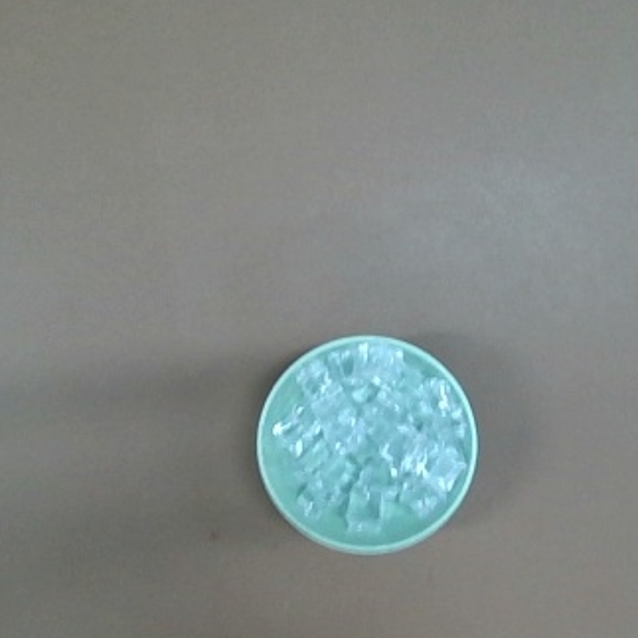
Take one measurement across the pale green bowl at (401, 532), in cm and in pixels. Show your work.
Actual size ≈ 13.5 cm
Opposite edges: (257, 445), (477, 445)
Size in pixels = 477 - 257 = 220 px
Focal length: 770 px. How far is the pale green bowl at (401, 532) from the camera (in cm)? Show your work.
Distance from the camera = focal length * actual size / size in pixels = 770 * 13.5 / 220 = 47.2 cm
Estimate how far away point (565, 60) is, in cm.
47.4
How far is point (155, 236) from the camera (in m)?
0.49
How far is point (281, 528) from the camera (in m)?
0.53
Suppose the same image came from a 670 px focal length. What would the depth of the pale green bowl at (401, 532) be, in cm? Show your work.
Distance from the camera = focal length * actual size / size in pixels = 670 * 13.5 / 220 = 41.1 cm
